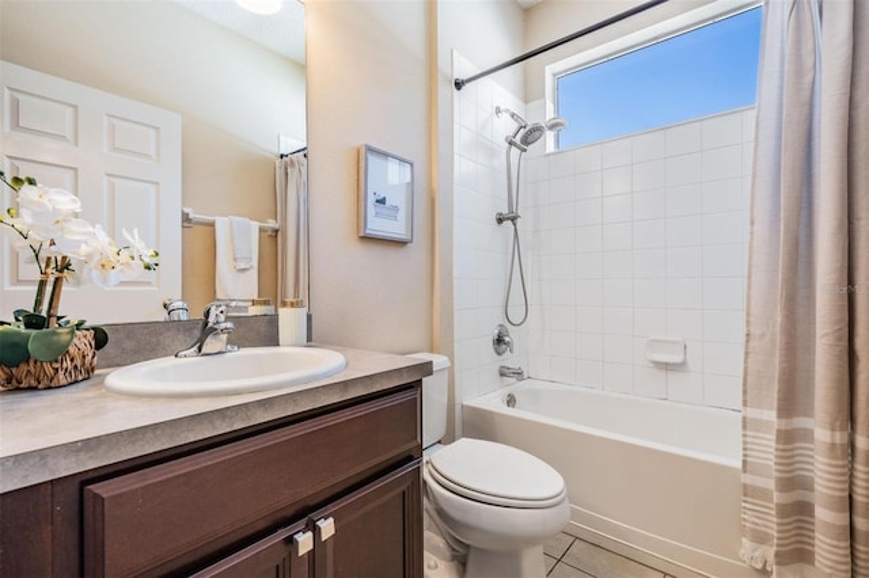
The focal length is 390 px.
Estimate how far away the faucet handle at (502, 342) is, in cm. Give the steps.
Edges: (500, 323), (500, 356)
Actual span ≈ 19.1 cm
Apparent span = 356 - 323 = 33 px
Distance = focal length · actual span / apparent span = 390 · 19.1 / 33 = 225.7 cm
